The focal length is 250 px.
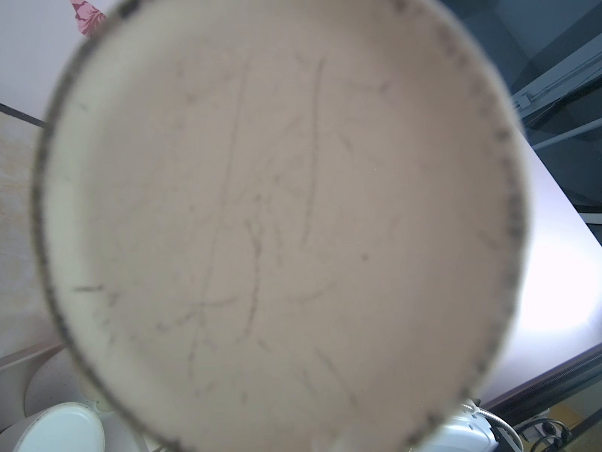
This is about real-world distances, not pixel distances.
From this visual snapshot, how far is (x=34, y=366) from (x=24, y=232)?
17.3 centimetres

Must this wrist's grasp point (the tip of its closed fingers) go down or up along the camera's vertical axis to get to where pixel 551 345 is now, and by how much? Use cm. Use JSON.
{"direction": "down", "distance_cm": 22.8}

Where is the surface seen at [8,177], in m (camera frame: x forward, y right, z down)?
(0.344, -0.431, -0.066)

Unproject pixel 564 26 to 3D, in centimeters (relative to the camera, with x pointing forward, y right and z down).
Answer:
(210.8, 214.6, -152.3)

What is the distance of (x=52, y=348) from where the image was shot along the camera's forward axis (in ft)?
0.972

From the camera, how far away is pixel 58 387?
251mm

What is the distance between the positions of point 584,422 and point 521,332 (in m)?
0.198

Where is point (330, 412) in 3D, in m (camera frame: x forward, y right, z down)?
(0.063, 0.007, 0.041)

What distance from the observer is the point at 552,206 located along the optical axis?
0.670 metres

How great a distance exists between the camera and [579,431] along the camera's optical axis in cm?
49.5

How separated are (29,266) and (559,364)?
3.554 ft

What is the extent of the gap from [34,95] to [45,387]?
48.4cm

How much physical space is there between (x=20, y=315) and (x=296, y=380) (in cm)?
40.6

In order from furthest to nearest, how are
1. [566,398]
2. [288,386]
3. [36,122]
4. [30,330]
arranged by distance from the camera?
[566,398] → [36,122] → [30,330] → [288,386]

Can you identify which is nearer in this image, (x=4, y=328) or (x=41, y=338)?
(x=4, y=328)

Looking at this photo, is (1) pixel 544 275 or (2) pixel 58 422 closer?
(2) pixel 58 422

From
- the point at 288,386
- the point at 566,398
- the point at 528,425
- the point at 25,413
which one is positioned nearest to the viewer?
the point at 288,386

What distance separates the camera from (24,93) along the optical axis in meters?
0.422

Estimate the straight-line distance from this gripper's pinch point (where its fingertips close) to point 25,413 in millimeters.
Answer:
343

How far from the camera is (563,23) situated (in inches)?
82.92

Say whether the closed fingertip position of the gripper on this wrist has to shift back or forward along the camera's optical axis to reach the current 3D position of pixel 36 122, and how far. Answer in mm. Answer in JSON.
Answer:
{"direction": "forward", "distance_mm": 356}

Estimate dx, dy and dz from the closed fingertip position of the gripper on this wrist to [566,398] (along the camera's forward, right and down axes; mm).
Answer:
(534, 611, 322)

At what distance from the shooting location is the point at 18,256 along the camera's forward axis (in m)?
0.312

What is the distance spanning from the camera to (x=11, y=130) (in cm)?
38.3

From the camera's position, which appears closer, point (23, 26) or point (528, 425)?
point (23, 26)

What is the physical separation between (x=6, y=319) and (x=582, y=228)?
1105 mm

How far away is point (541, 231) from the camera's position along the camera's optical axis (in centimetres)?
67.2
